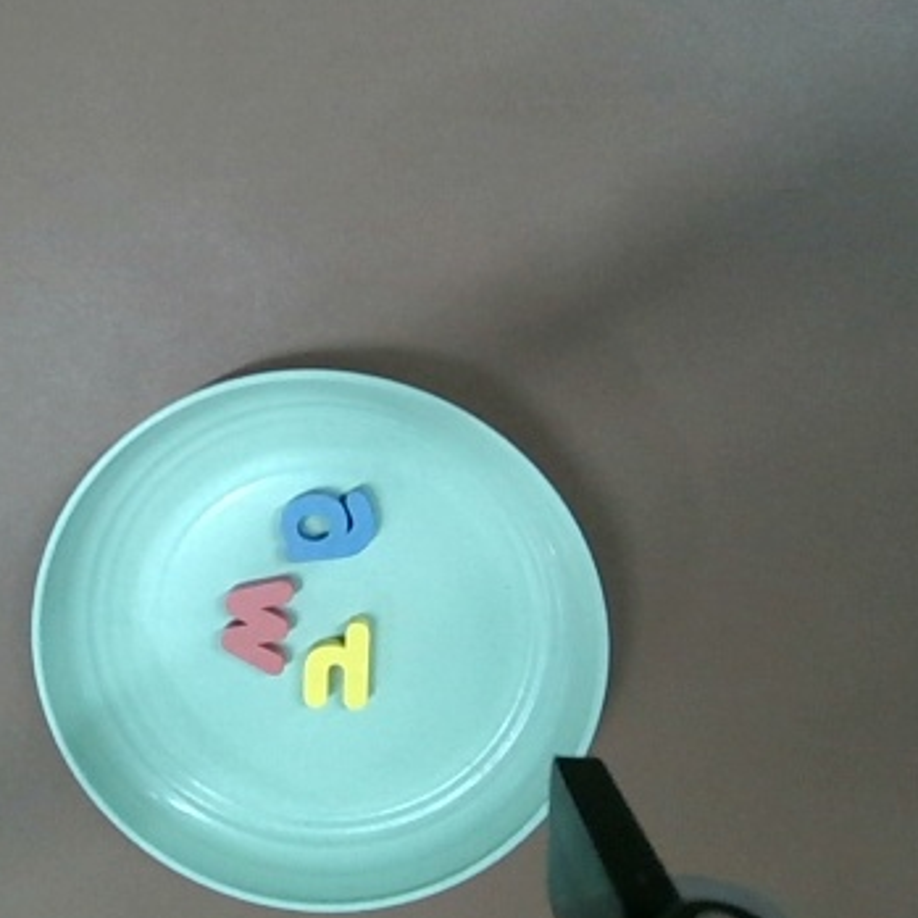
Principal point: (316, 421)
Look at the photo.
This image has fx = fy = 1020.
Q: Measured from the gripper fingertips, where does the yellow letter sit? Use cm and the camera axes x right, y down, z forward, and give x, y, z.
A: [2.1, 2.1, 20.2]
